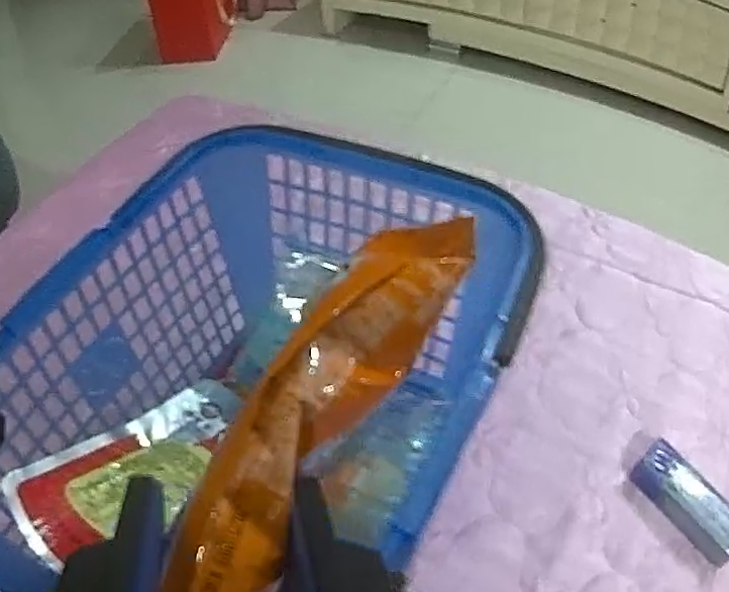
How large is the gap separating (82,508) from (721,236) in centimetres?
127.7

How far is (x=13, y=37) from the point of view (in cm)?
191.3

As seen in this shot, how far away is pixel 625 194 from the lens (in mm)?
1211

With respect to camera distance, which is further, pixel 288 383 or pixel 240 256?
pixel 240 256

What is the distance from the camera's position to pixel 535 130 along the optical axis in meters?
1.349

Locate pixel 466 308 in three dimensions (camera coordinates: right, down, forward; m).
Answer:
(0.050, 0.006, 0.300)

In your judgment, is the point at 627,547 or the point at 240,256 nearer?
the point at 627,547

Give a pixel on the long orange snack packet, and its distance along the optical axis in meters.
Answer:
(320, 415), 0.110 meters

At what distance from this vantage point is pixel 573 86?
1.493 metres

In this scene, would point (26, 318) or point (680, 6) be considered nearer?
point (26, 318)

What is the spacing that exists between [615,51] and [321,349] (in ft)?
5.094

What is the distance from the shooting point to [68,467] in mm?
257

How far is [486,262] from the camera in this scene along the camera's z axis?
277mm

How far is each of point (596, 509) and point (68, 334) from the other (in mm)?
274

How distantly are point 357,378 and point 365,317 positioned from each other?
11mm

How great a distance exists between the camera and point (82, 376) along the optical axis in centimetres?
26.2

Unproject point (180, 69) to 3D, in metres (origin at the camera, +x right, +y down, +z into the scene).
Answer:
(-0.484, -0.638, 1.585)

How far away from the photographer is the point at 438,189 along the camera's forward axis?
27.9 centimetres
